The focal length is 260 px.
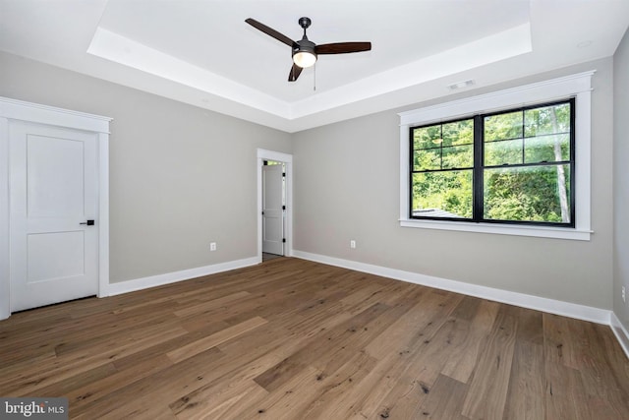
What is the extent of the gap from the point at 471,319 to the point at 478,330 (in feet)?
0.87

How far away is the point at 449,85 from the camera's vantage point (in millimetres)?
3307

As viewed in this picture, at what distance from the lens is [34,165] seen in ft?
9.60

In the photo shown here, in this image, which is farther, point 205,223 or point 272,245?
point 272,245

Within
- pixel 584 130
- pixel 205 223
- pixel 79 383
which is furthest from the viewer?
pixel 205 223

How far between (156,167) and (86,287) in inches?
68.3

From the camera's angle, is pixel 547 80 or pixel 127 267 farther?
pixel 127 267

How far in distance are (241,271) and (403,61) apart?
397 cm

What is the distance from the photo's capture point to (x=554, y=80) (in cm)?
290

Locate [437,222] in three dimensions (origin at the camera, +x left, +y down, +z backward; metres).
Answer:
(-1.75, 0.18, -3.76)

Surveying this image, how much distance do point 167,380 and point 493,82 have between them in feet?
14.5

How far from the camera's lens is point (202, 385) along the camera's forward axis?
1.78m

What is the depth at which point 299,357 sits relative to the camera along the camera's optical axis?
2.10 m

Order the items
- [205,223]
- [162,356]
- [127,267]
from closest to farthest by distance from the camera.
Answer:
[162,356], [127,267], [205,223]

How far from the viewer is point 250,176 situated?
194 inches

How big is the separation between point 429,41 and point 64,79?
4196mm

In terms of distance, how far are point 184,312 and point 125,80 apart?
9.59ft

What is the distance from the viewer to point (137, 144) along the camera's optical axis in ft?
11.8

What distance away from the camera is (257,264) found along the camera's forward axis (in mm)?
5043

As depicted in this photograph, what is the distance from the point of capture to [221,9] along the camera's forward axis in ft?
8.14

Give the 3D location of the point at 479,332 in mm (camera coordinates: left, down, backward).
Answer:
(-1568, 1170, -2523)

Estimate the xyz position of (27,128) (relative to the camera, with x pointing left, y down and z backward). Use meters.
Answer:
(3.12, -0.89, -2.88)
